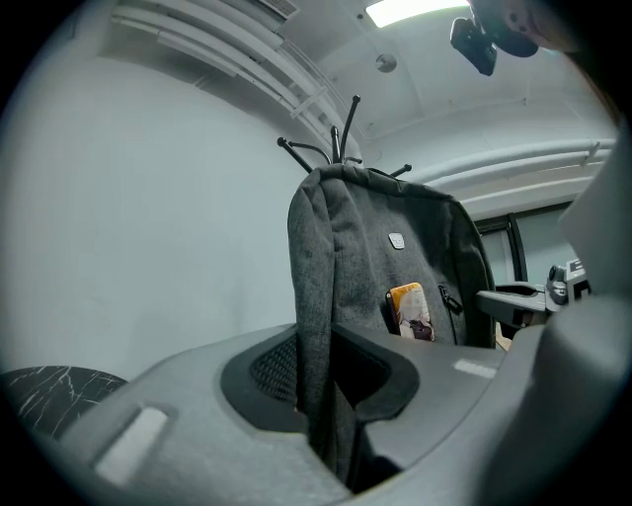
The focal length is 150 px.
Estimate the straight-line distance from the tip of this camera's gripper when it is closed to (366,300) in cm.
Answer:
3.7

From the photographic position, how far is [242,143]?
928mm

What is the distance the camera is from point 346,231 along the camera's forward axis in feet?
0.425

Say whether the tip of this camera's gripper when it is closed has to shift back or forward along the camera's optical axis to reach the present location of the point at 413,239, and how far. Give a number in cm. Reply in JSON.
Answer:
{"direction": "forward", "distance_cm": 5.7}

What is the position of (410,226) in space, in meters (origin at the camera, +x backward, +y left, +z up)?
(-0.175, -0.123, 0.032)

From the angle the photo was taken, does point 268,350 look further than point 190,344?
No

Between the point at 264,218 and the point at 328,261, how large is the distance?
101.5 cm

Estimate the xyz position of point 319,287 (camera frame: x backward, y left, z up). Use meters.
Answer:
(-0.097, -0.002, -0.024)

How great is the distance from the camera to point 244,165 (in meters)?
0.935

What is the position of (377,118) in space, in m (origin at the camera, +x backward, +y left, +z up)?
(-1.545, -0.844, 1.827)

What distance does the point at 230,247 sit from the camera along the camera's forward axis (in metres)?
0.806

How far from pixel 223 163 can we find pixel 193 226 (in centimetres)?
48.1

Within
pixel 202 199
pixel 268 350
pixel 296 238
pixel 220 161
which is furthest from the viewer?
pixel 220 161

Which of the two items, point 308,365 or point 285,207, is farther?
point 285,207

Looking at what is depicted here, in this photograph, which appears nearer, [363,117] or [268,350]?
[268,350]

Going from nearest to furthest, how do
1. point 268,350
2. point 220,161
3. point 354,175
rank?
1. point 268,350
2. point 354,175
3. point 220,161

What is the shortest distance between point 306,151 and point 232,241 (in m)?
1.380

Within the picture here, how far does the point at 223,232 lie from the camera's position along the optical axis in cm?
78.3

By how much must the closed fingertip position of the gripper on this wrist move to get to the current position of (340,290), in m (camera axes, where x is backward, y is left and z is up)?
(-0.003, -0.011, 0.023)

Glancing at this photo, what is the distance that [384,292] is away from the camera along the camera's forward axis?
0.135 metres

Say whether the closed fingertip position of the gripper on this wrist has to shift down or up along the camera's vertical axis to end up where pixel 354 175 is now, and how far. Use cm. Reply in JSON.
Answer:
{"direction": "up", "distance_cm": 14.2}

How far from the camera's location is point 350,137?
1.394 metres

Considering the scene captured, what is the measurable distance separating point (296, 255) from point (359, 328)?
6.4cm

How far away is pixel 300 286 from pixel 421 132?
231.4 centimetres

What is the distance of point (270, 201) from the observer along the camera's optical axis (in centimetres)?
107.8

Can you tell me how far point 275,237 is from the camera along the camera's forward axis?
3.506 feet

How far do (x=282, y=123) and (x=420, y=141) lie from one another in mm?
1590
